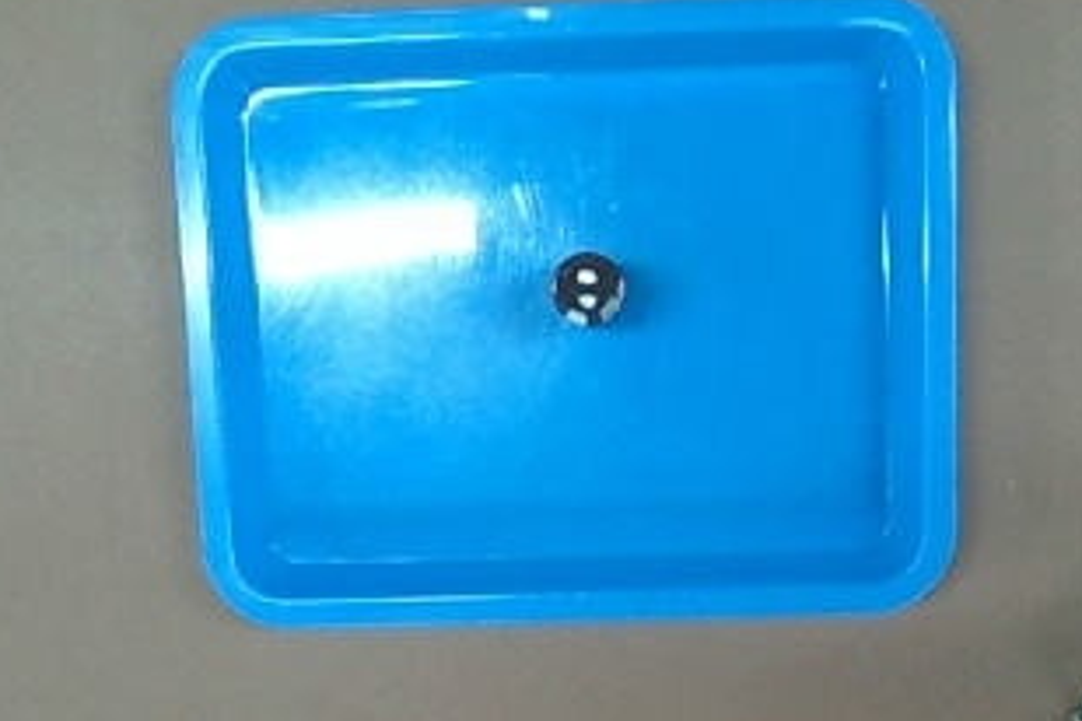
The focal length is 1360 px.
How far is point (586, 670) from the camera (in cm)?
63.9
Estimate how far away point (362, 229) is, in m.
0.611
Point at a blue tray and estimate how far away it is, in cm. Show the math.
Location: (425, 453)
Opposite edges: (191, 325), (953, 298)
Span in pixels = sqrt((953 - 191)^2 + (325 - 298)^2) = 762 px
Real span ≈ 33.3 cm
Distance = focal length * real span / span in pixels = 1360 * 33.3 / 762 = 59.4 cm
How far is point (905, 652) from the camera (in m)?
0.634
